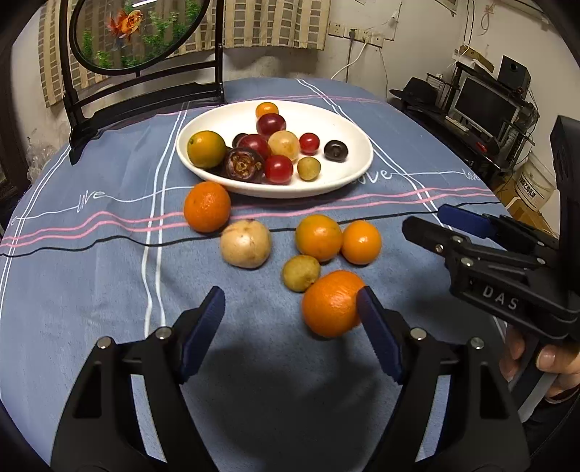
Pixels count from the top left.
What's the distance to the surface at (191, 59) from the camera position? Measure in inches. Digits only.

28.4

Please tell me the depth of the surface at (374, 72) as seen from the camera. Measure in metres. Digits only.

0.969

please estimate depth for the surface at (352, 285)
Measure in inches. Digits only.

5.0

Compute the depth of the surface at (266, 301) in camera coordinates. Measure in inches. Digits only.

6.3

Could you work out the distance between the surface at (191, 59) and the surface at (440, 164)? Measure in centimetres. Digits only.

106.2

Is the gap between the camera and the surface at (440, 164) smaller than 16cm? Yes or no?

no

